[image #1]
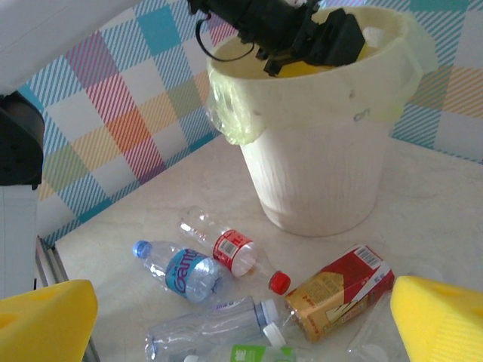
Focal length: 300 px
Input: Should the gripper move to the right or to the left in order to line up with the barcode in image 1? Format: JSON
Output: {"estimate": "right"}
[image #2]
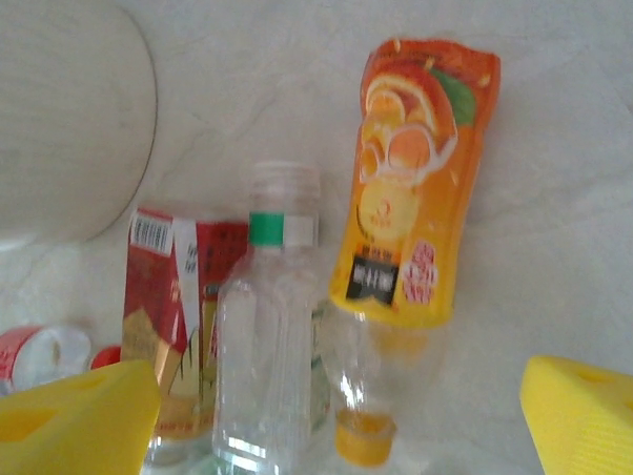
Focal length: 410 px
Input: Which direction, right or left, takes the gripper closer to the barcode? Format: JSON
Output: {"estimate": "left"}
